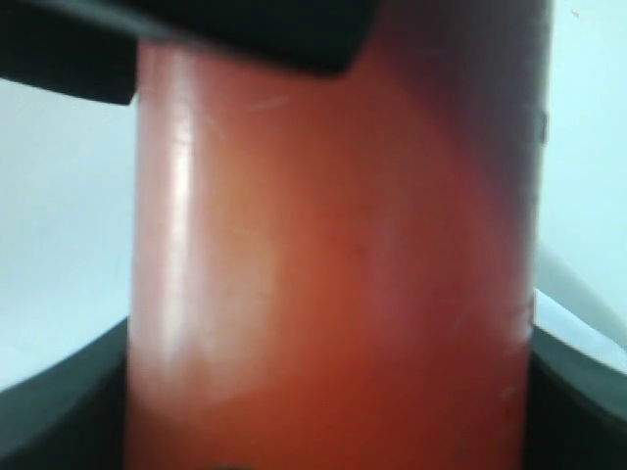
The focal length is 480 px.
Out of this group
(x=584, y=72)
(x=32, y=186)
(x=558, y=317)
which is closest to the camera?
(x=584, y=72)

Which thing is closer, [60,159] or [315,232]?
[315,232]

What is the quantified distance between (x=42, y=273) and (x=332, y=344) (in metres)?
0.349

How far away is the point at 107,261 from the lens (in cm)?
36.4

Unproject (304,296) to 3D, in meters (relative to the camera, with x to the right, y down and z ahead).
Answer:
(-0.001, 0.011, 0.066)

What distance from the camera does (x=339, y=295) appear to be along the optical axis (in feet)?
0.217

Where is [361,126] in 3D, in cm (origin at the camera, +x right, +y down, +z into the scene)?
(0.7, -1.2, 6.6)

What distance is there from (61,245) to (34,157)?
2.59 inches

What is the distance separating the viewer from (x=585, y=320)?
1.689ft

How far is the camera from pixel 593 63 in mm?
264

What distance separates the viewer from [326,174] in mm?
66

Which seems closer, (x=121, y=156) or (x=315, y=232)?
(x=315, y=232)

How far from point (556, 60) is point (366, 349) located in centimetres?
27.2

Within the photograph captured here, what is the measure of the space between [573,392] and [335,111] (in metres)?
0.056

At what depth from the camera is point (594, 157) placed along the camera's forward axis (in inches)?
12.61

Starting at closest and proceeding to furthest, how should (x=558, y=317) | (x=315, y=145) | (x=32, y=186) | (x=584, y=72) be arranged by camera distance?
(x=315, y=145) → (x=584, y=72) → (x=32, y=186) → (x=558, y=317)

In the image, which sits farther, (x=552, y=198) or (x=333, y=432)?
(x=552, y=198)

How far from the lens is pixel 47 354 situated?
35.5cm

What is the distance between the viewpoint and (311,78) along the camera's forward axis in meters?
0.065

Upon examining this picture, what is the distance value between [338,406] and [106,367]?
0.130 ft

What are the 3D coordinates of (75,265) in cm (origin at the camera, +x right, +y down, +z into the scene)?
(-17.4, 3.9, 35.8)

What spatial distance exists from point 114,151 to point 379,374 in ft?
1.121

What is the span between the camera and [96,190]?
0.361 m
